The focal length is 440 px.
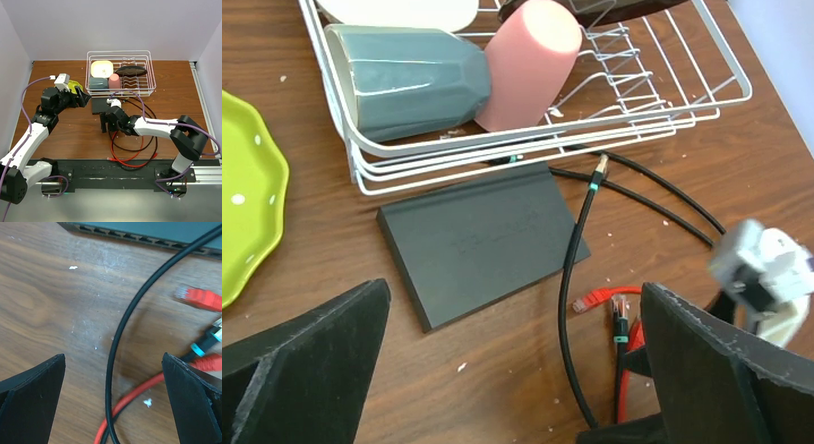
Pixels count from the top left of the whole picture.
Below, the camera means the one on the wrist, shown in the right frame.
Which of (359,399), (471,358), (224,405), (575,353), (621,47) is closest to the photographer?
(224,405)

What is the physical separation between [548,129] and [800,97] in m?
0.640

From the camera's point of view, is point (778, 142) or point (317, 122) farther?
point (778, 142)

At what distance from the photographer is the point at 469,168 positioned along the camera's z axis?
40.5cm

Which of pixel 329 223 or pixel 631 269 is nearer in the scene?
pixel 329 223

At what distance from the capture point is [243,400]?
0.248ft

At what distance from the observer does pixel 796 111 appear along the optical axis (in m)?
0.737

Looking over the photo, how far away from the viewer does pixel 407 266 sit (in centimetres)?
32.5

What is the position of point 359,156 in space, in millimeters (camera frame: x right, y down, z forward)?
(-103, -43, 292)

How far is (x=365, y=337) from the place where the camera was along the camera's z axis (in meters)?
0.129

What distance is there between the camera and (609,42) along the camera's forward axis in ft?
1.761

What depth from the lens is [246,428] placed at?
0.077 m

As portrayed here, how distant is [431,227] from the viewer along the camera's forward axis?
345 mm

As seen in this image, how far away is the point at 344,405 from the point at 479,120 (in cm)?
31.0

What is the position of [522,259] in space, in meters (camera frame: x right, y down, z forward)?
(0.004, 0.031, 0.368)

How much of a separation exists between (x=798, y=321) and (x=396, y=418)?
0.850 feet

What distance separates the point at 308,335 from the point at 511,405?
0.278m

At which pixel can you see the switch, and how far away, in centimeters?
(479, 241), 35.7 centimeters
